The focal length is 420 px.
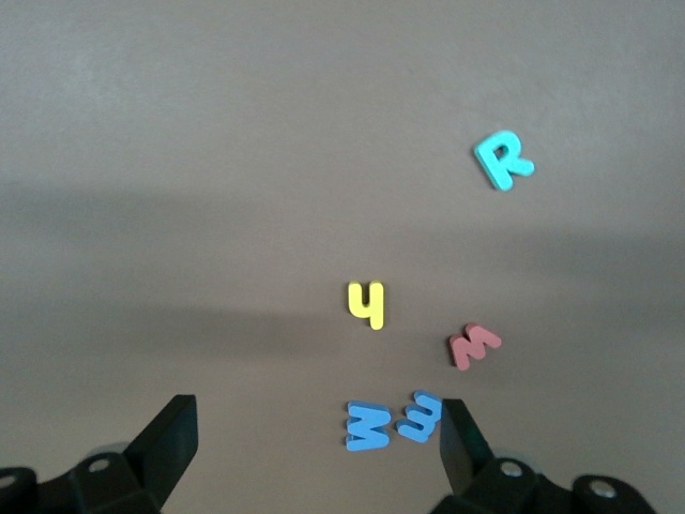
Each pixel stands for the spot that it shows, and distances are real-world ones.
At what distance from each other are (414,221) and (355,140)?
0.212 ft

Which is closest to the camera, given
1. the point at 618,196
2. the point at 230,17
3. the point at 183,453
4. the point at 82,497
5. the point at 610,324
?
the point at 82,497

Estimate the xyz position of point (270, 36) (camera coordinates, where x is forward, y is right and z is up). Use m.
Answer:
(0.246, -0.045, 0.134)

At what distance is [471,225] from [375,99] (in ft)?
0.339

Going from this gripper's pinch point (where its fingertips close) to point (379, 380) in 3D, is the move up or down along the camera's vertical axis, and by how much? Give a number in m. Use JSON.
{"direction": "down", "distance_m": 0.025}

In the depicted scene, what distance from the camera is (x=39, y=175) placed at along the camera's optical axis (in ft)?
0.853

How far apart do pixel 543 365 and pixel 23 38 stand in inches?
15.72

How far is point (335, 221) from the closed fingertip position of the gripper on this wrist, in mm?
142

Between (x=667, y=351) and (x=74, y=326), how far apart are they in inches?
16.93

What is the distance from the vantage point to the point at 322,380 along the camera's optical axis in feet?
0.992

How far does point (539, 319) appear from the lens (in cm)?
29.7

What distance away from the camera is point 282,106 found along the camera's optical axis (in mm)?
255

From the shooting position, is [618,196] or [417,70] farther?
[618,196]

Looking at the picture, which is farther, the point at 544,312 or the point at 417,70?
the point at 544,312

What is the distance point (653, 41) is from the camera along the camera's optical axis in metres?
0.254

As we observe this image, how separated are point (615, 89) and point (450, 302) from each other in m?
0.172

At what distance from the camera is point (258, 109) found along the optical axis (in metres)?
0.255

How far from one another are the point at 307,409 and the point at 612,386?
23.2 cm

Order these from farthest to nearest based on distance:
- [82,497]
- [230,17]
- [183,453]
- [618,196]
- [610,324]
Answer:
1. [610,324]
2. [618,196]
3. [230,17]
4. [183,453]
5. [82,497]

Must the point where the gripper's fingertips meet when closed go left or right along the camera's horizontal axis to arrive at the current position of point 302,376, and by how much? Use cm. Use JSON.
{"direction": "left", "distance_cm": 2.1}

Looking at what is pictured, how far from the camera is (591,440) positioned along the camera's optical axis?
324 millimetres

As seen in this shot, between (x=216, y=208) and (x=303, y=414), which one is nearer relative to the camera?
(x=216, y=208)

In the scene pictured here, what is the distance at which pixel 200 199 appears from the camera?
26.8 cm

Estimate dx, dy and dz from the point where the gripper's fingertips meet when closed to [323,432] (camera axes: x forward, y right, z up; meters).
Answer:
(0.149, -0.006, -0.067)

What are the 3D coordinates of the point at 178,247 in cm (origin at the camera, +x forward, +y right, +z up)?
(27.5, -11.1, 0.9)

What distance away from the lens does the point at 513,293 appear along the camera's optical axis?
0.291 metres

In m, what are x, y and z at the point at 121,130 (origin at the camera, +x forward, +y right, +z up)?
(0.255, -0.139, 0.082)
